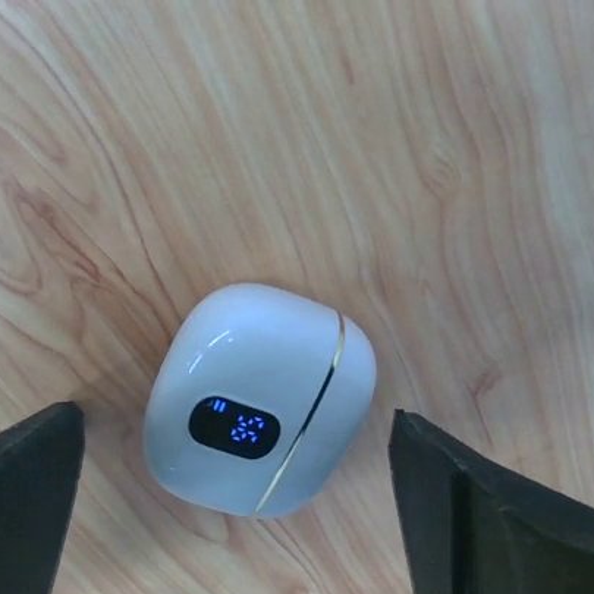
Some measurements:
Find the true width of the white charging case.
Answer:
0.043m
What is the distance between the camera and the white charging case?
Answer:
0.126m
